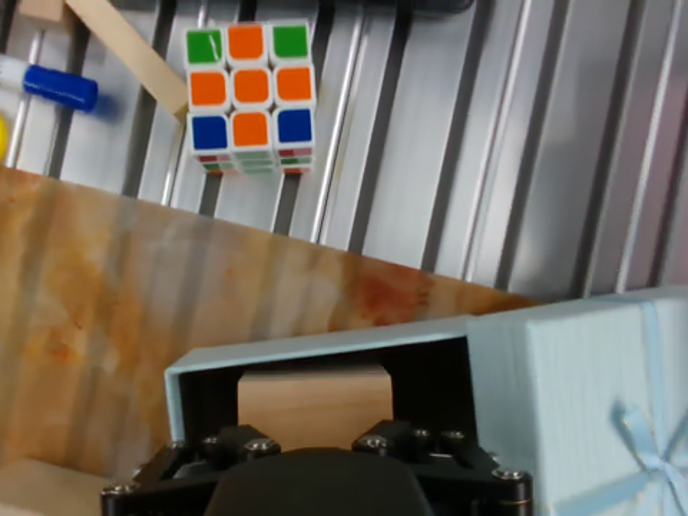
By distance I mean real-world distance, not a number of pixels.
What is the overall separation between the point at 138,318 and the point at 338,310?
0.103m

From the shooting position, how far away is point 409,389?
0.283 m

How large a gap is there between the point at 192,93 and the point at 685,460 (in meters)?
0.264

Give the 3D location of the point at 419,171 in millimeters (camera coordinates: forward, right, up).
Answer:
(340, 39, 45)

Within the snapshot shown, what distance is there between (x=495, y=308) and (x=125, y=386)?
7.67 inches

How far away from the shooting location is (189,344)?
329 mm

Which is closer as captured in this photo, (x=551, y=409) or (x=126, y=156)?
(x=551, y=409)

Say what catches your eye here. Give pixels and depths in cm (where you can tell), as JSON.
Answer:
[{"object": "blue-capped pen", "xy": [56, 88], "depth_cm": 31.0}, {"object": "block", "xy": [314, 397]}]

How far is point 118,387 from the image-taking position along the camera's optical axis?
0.325m

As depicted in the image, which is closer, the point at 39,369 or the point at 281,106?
the point at 281,106

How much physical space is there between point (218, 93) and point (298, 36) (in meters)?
0.042

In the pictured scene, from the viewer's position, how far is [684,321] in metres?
0.291

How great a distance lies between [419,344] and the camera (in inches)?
10.92

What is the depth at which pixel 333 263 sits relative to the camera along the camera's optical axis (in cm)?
33.5

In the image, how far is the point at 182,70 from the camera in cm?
33.0

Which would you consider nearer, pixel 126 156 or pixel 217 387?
pixel 217 387

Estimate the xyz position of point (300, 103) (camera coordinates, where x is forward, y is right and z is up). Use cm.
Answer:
(27.7, -1.9, 6.6)

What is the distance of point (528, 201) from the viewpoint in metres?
0.345
